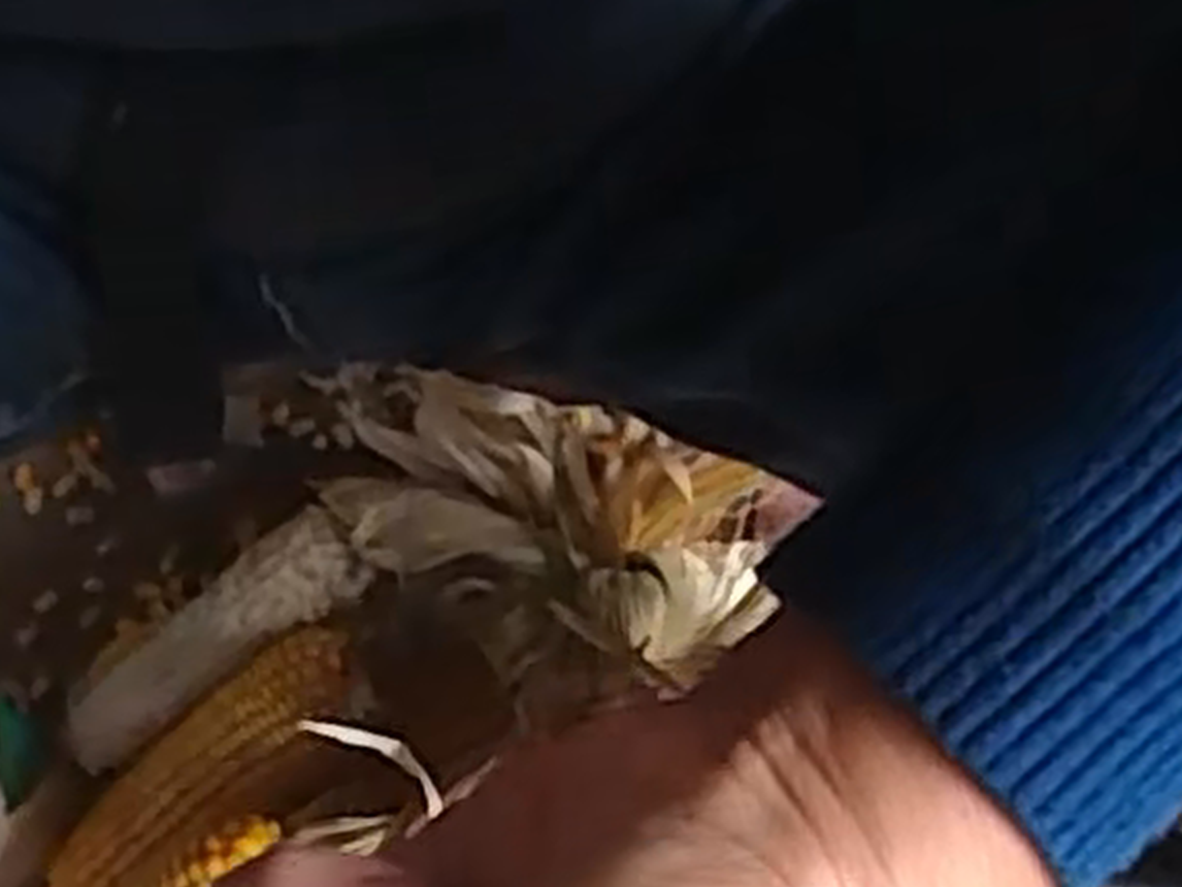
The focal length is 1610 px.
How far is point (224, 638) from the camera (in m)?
0.60
